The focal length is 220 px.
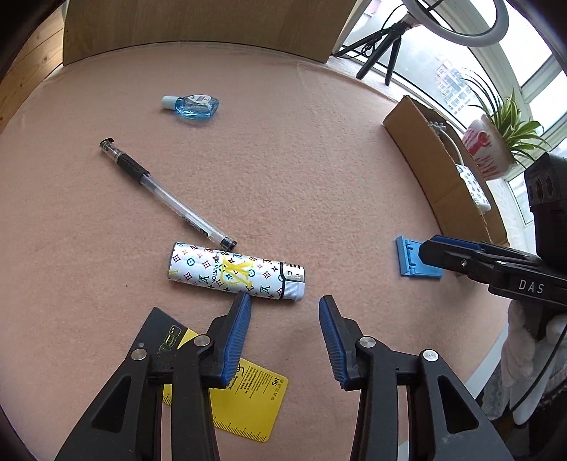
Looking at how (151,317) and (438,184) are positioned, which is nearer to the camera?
(151,317)

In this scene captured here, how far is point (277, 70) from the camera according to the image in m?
0.241

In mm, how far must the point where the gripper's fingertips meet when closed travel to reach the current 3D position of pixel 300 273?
19

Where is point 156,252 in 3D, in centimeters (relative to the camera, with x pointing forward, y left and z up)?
(11.6, 7.8, -0.7)

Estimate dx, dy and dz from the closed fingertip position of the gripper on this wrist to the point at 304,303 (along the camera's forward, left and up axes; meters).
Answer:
(0.007, -0.013, -0.005)

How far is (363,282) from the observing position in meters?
0.158

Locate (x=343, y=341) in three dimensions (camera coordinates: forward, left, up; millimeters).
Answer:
(79, -24, -40)

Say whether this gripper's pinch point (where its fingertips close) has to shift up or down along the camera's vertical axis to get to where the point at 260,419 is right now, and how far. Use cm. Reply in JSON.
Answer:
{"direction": "down", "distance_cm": 7.2}

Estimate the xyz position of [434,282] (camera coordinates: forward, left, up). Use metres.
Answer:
(0.190, -0.160, -0.044)

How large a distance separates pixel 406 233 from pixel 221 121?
20.9 cm

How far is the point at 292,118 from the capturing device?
0.203 m

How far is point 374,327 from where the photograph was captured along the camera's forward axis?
0.483 feet

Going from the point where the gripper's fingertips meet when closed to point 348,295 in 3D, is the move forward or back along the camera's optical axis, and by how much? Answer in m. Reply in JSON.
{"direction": "forward", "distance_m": 0.019}

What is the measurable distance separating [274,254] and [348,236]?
0.065m

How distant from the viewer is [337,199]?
0.588 ft

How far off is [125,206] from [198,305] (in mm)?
84

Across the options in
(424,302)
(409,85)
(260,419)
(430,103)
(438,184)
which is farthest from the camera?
(430,103)

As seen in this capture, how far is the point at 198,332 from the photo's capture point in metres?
0.109

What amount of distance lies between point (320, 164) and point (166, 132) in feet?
0.461

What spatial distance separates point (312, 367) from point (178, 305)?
0.091 m

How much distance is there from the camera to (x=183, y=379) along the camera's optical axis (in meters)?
0.054

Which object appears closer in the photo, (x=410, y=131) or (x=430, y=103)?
(x=410, y=131)

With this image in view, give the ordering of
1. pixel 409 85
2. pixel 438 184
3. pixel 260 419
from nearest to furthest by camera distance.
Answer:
pixel 260 419, pixel 438 184, pixel 409 85

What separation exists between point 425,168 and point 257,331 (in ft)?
0.890

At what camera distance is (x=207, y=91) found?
18.1 cm

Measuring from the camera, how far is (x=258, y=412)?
0.328ft

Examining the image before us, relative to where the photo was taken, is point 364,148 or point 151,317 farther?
point 364,148
